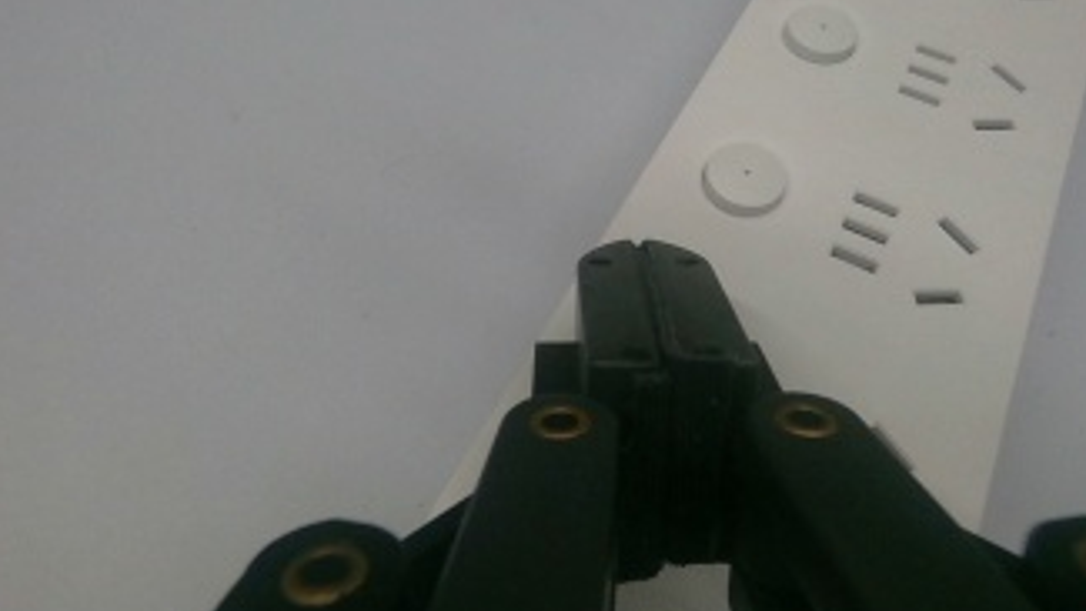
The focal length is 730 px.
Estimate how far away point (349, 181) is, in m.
0.17
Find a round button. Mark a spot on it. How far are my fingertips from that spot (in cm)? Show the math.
Where the fingertips would meet: pixel (614, 302), depth ~ 11.2 cm
Round button: pixel (743, 178), depth ~ 13.1 cm
Ahead = object depth - fingertip depth = 13.1 - 11.2 = 1.9 cm
Right of the fingertips ~ 2.5 cm
Down from the fingertips ~ -2.1 cm
Straight-line distance = sqrt(ahead**2 + right**2 + down**2) = sqrt(1.9**2 + 2.5**2 + (-2.1)**2) = 3.8 cm
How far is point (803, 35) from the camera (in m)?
0.15
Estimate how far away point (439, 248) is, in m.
0.16
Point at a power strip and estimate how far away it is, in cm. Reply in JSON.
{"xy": [857, 171], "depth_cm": 13.4}
